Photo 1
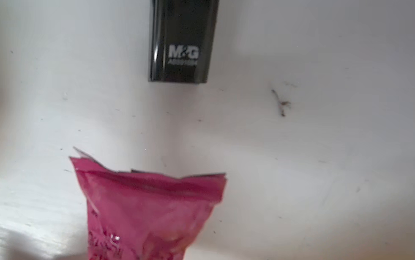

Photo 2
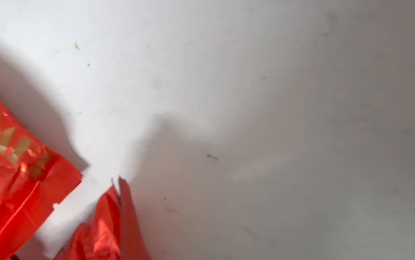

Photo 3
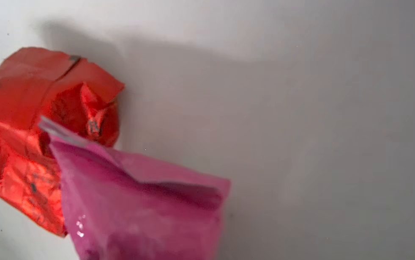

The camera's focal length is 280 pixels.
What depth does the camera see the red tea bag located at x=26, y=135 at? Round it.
0.08 metres
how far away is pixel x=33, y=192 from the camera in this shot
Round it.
0.09 metres
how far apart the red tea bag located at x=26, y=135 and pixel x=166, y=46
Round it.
0.05 metres
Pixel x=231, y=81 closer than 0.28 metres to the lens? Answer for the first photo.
Yes
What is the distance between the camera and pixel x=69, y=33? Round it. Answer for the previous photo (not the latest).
0.09 metres
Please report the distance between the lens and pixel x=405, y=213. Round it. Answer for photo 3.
0.08 metres
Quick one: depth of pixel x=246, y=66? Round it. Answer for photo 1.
0.17 metres
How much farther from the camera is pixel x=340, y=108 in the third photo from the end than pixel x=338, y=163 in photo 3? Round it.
0.11 metres
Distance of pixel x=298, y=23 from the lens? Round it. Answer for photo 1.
0.17 metres
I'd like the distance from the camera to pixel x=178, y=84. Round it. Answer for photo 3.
0.09 metres
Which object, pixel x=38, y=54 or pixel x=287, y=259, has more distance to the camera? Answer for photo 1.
Pixel x=287, y=259
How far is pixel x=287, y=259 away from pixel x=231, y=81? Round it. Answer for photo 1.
0.11 metres
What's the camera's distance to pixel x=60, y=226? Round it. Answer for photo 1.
0.15 metres
